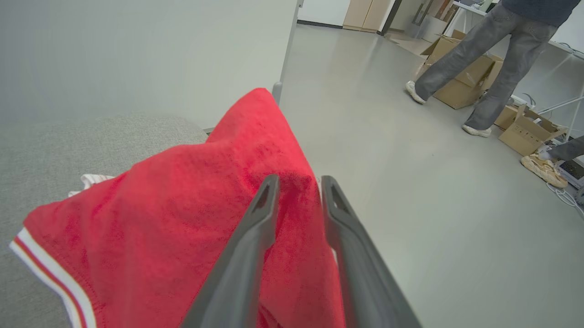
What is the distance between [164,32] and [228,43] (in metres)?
0.18

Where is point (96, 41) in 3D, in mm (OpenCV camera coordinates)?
(-432, -268, 481)

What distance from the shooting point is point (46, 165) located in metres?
0.26

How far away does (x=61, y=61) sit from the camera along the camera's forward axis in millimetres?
463

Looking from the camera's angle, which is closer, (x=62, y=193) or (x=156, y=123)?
(x=62, y=193)

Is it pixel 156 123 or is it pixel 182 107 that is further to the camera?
pixel 182 107

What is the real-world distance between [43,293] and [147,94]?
57.1cm

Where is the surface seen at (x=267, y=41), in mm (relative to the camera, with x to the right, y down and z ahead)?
(-80, -408, 757)

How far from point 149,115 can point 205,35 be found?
0.36 m

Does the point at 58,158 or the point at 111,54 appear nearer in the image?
the point at 58,158

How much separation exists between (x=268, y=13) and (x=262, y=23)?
1.39 inches

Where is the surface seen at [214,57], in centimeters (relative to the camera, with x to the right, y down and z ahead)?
(-23.0, -31.7, 67.8)

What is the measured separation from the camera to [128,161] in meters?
0.30

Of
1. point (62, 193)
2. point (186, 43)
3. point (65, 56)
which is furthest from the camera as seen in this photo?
point (186, 43)

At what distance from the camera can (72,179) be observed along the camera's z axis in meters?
0.25

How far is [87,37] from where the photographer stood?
0.47 m

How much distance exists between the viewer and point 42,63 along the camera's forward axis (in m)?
0.44

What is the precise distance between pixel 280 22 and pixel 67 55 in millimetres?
579

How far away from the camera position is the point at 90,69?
50.4 centimetres

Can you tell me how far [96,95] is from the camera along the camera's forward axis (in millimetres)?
544

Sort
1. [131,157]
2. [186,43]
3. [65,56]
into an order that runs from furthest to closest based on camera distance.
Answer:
[186,43]
[65,56]
[131,157]

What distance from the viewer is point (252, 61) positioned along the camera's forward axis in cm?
76.8

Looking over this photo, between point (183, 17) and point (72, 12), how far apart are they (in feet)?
0.74
